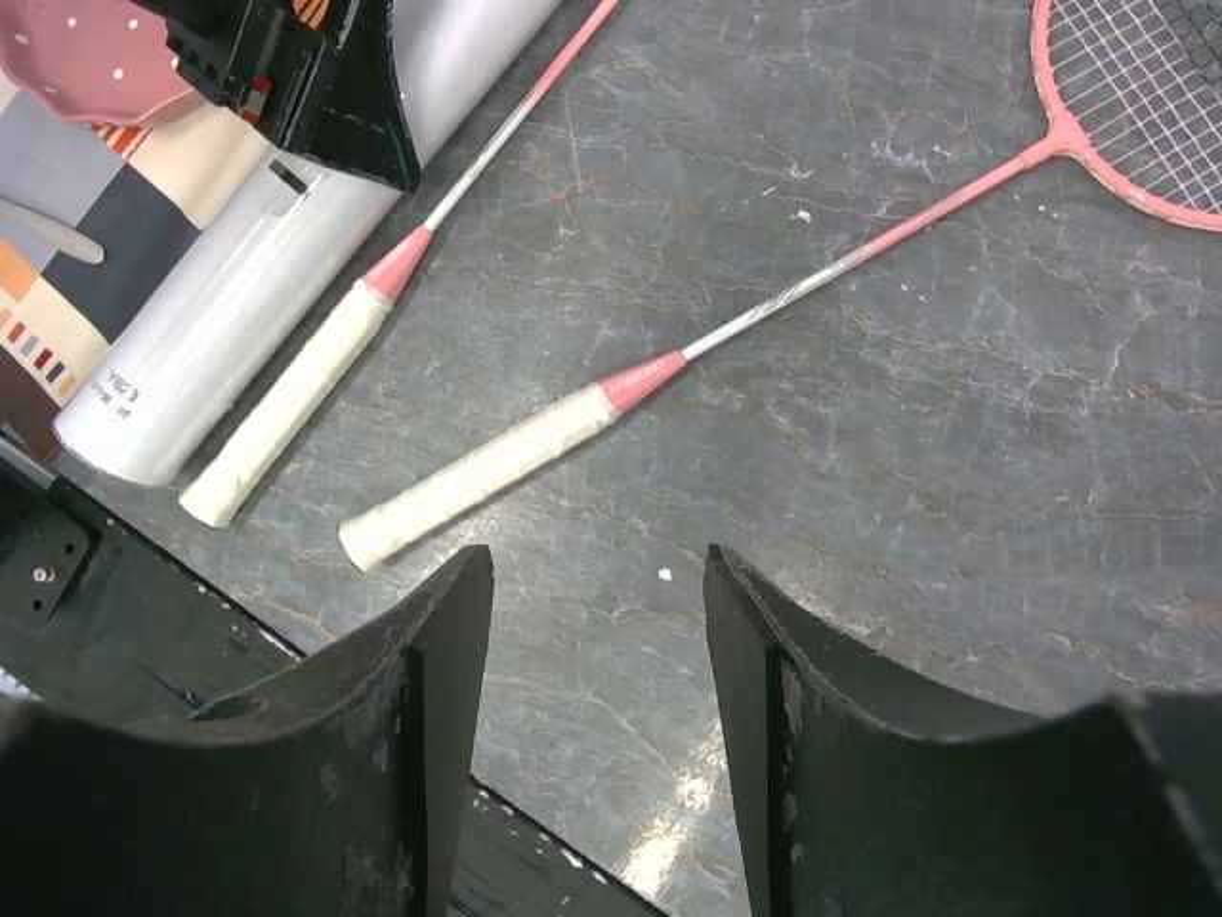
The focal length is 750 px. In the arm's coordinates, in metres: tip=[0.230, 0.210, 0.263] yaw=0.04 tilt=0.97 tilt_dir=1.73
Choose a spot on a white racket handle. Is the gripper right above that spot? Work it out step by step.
White racket handle: pixel (329, 354)
Spot straight below the gripper: (686, 544)
Offset right in the picture ≈ -0.194 m
Offset up in the picture ≈ 0.107 m
Picture right, in the arm's axes = (cos(yaw), sin(yaw)) = (cos(0.04), sin(0.04)) = (0.999, 0.040)
Picture up, in the arm's axes = (-sin(yaw), cos(yaw)) = (-0.040, 0.999)
Move = offset right · picture right + offset up · picture up = -0.194 · (0.999, 0.040) + 0.107 · (-0.040, 0.999) = (-0.198, 0.099) m
New position = tip + move = (0.230, 0.210) + (-0.198, 0.099) = (0.032, 0.309) m
Length of the move = √((-0.198)² + 0.099²) = 0.221 m
Lined up (within 0.02 m)? 0.221 ≥ 0.02, so no
